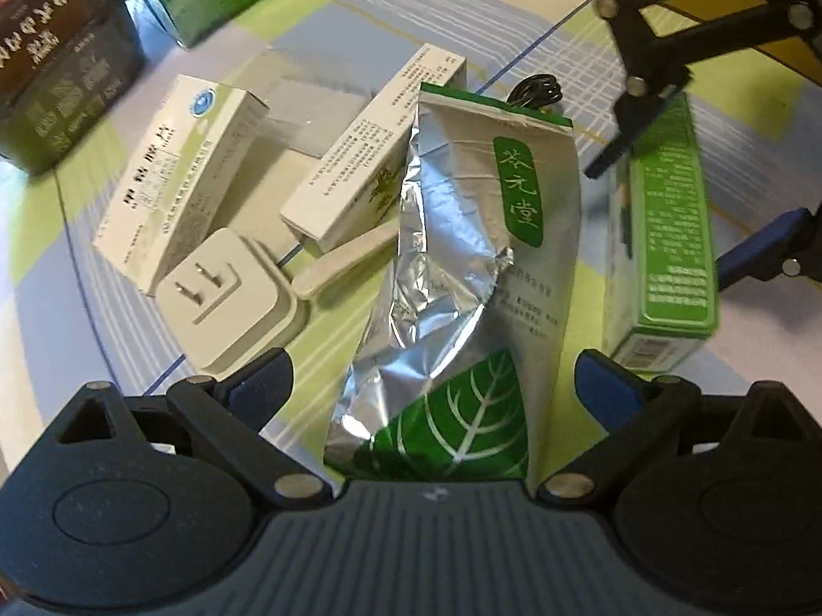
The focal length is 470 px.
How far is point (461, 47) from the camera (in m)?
0.292
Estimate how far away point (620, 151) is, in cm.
16.1
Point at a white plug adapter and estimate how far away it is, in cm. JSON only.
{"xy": [225, 297], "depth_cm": 19.2}
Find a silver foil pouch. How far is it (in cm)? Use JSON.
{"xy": [449, 382], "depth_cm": 14.6}
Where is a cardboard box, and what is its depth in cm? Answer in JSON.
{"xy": [180, 171], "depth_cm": 21.6}
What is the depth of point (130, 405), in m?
0.079
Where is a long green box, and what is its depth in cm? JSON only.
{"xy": [662, 300], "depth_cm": 13.4}
